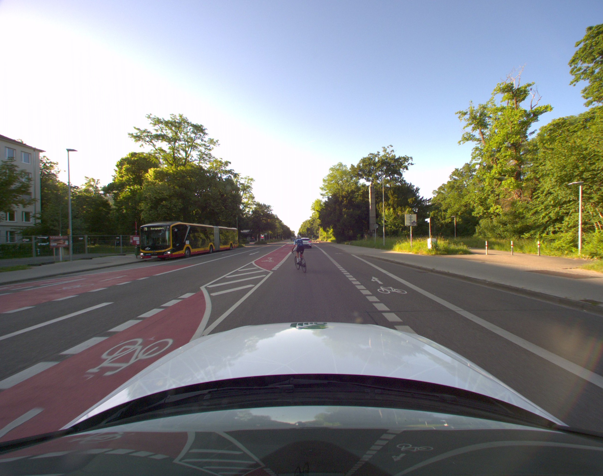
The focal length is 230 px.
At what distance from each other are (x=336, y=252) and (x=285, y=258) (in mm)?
7629

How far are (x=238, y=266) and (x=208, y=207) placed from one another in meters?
33.0

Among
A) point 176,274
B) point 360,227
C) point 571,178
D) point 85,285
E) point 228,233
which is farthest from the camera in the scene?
point 360,227

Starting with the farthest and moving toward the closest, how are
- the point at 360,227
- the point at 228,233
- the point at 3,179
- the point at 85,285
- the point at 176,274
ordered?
the point at 360,227
the point at 228,233
the point at 3,179
the point at 176,274
the point at 85,285

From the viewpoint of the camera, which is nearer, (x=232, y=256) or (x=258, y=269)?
(x=258, y=269)

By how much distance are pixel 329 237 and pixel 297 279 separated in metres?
68.4

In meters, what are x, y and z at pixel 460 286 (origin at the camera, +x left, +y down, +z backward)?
(-4.91, 1.55, -7.16)

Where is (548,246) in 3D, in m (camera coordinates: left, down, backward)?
(-19.07, 0.80, -17.71)

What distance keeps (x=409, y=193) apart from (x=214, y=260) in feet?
130

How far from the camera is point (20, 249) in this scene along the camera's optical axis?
29.3 meters

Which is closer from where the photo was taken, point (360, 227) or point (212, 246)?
point (212, 246)

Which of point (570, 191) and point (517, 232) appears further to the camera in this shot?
point (517, 232)

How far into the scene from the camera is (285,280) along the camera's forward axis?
819cm

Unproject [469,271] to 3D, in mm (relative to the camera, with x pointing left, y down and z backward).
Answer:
(-6651, 1405, -9178)

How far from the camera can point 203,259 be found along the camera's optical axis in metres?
17.4

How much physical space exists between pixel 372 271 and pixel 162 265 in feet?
43.8

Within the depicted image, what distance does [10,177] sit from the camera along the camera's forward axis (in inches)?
494

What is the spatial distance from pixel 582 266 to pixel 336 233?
39.5 meters

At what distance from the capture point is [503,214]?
1107 inches

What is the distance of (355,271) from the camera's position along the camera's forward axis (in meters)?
10.2

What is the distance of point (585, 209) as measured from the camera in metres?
15.5

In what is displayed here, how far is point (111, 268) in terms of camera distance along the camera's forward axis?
1455 centimetres

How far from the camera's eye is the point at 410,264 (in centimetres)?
1219
